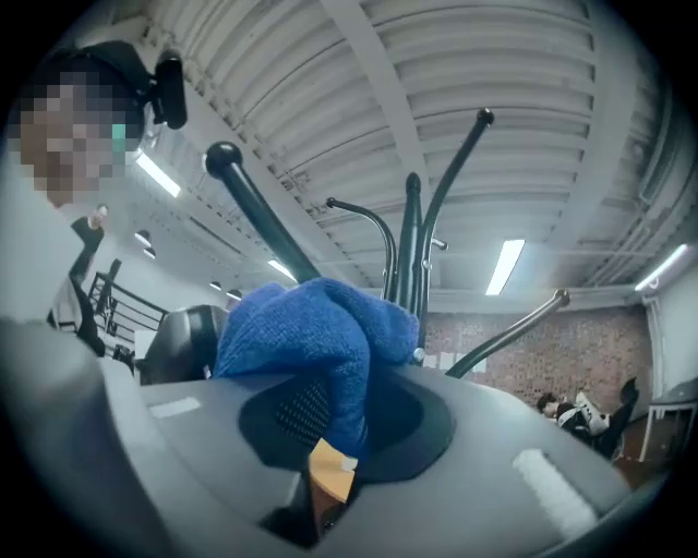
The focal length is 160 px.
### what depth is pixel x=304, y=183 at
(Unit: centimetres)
174.3

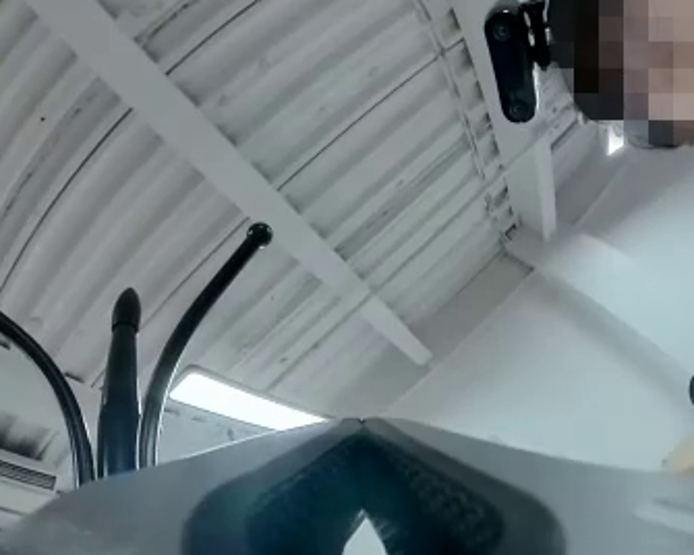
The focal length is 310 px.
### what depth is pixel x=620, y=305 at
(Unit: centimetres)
196.6

